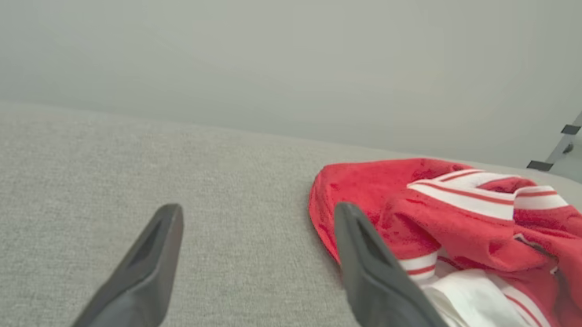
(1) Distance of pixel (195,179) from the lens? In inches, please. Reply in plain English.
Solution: The estimated depth of pixel (195,179) from the camera is 12.9 inches.
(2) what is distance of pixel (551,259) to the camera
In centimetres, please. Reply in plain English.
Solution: The estimated depth of pixel (551,259) from the camera is 28.4 centimetres.
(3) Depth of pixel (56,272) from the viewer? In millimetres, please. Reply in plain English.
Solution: Pixel (56,272) lies at roughly 208 millimetres from the camera.
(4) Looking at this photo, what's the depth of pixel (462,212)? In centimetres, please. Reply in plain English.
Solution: In camera coordinates, pixel (462,212) has a depth of 27.3 centimetres.
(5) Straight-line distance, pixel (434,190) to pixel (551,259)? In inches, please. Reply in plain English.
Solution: From pixel (434,190) to pixel (551,259) it is 3.7 inches.
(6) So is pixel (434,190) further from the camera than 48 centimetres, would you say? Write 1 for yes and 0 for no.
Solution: 0
